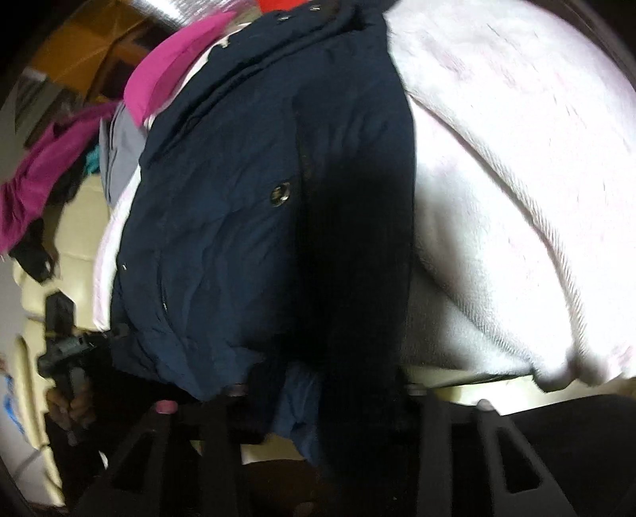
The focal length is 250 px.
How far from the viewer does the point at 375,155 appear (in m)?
0.11

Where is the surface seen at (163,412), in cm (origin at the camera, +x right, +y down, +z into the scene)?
(-5.3, 4.5, 6.1)

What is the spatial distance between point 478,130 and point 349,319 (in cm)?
12.3

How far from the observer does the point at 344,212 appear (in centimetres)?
11.4

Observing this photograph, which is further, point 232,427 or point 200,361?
point 200,361

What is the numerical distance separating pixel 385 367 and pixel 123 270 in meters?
0.35

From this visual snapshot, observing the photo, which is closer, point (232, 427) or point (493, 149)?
point (232, 427)

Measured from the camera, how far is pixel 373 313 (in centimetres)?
9.9

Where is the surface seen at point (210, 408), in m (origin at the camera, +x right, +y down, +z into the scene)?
(-0.036, 0.042, 0.066)

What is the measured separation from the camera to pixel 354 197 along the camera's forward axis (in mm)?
113

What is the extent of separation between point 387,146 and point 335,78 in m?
0.08

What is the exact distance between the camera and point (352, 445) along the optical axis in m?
0.07

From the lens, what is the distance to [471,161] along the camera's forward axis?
0.10 metres

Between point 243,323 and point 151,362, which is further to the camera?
point 151,362

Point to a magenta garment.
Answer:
(166, 75)

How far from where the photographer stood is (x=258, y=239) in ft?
0.42

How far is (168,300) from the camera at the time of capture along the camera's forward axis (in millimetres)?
181

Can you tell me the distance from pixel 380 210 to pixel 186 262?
143 millimetres
